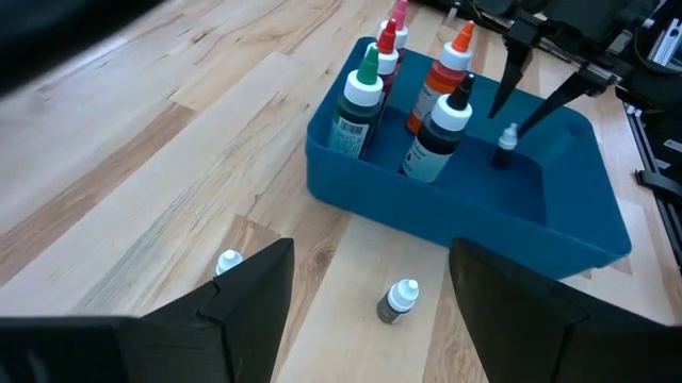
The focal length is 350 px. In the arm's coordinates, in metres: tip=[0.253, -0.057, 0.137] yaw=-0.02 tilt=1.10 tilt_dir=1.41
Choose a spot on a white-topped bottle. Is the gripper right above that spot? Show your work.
White-topped bottle: pixel (396, 303)
Spot straight below the gripper: (298, 377)
Offset right in the picture ≈ 0.057 m
Offset up in the picture ≈ 0.041 m
Picture right, in the arm's axes = (cos(yaw), sin(yaw)) = (cos(-0.02), sin(-0.02)) = (1.000, -0.020)
Picture up, in the arm's axes = (-sin(yaw), cos(yaw)) = (0.020, 1.000)
Move = offset right · picture right + offset up · picture up = 0.057 · (1.000, -0.020) + 0.041 · (0.020, 1.000) = (0.058, 0.040) m
Goal = tip + move = (0.253, -0.057) + (0.058, 0.040) = (0.311, -0.017) m
Distance to move = √(0.058² + 0.040²) = 0.070 m
Lined up (within 0.02 m)? 0.070 ≥ 0.02, so no
